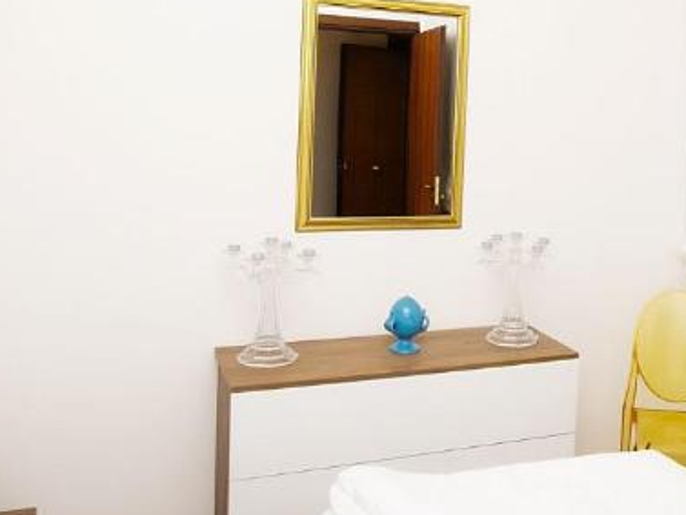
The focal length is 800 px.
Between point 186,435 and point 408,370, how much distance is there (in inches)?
28.7

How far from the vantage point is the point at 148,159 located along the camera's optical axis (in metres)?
2.54

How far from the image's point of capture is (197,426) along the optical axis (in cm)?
273

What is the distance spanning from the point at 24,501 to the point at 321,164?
1.28 metres

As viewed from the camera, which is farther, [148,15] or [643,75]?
[643,75]

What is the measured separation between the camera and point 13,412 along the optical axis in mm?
2603

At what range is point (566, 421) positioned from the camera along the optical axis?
2.66 meters

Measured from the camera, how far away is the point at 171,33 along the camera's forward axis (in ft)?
8.17

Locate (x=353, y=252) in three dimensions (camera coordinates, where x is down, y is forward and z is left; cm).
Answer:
(-3, 275, -5)

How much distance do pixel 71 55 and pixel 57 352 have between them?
86 cm

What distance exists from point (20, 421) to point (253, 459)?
2.28 feet

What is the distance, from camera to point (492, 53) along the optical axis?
2744 mm

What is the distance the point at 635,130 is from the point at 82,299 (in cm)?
200

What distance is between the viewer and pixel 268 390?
240cm

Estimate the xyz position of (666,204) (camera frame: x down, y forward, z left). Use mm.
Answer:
(-207, 3017, -1299)

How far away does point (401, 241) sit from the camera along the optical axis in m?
2.79

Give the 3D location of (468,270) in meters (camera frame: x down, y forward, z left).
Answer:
(0.04, 2.86, -0.46)

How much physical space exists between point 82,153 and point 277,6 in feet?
2.37

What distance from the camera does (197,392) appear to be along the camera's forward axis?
2707mm
